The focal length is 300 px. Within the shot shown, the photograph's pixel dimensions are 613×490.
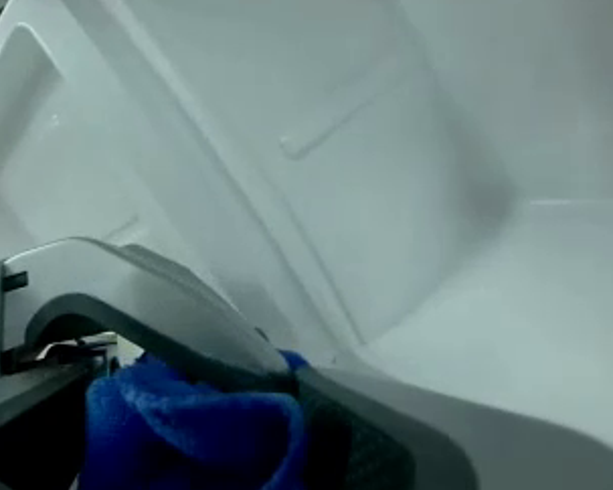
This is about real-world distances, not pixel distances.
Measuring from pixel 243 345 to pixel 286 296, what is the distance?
9.9cm

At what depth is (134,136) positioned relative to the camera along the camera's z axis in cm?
13.8

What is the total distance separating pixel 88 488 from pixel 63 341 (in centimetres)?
5.6

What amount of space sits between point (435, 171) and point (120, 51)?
0.703ft

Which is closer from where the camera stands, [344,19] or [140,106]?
[140,106]

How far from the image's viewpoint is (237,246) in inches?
6.71

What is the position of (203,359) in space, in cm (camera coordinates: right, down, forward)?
(-2.9, 3.5, 8.6)

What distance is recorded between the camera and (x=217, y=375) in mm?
85

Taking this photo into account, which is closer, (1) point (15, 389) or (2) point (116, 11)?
(1) point (15, 389)

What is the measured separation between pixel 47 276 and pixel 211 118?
0.338 feet

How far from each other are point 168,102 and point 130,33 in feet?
0.136

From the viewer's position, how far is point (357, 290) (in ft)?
0.651

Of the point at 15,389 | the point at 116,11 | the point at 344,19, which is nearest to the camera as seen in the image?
the point at 15,389

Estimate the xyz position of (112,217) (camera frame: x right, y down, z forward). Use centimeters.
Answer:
(-15.3, -2.1, 21.0)

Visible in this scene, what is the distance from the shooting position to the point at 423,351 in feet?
0.657

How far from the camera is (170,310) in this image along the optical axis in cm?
8.8

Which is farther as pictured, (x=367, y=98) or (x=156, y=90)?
(x=367, y=98)

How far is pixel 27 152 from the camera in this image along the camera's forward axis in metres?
0.181

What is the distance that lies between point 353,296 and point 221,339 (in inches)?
4.80

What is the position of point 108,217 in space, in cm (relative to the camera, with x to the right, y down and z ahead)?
(-15.7, -2.2, 21.0)

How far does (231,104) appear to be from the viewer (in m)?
0.139

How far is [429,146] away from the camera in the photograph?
21.8cm

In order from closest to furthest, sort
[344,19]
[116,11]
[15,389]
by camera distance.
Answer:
[15,389] < [116,11] < [344,19]
